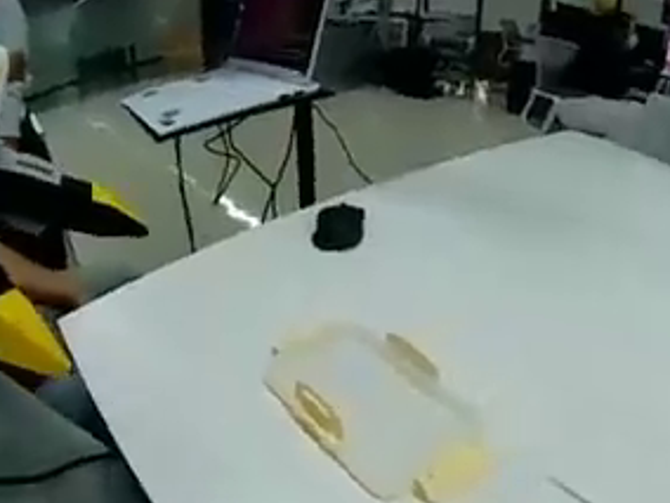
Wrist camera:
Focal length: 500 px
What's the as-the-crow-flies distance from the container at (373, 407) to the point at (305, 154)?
70.9 cm

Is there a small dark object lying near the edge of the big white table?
Yes, a small dark object sits near the table's far edge.

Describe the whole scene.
A large white tabletop fills much of the view, with a see-through container that has yellowish-brown parts and a small dark object on it. Black and yellow gripper fingers reach in from the left. Behind the table are a smaller stand-like table with hanging cables, a shiny floor, and a blurry office area with chairs.

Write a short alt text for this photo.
Clear container on a white table in an office

